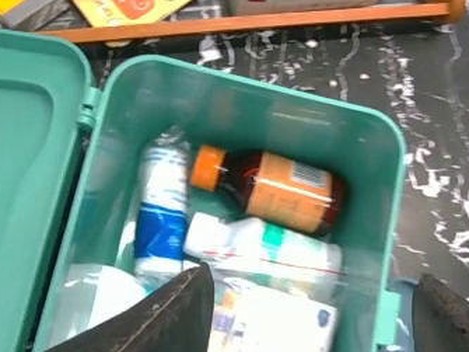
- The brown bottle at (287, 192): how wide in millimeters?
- approx. 42 mm
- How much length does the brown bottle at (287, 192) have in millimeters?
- approx. 99 mm
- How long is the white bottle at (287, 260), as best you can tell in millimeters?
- approx. 99 mm
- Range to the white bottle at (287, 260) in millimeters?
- approx. 348 mm
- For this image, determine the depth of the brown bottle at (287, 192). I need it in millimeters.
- approx. 356 mm
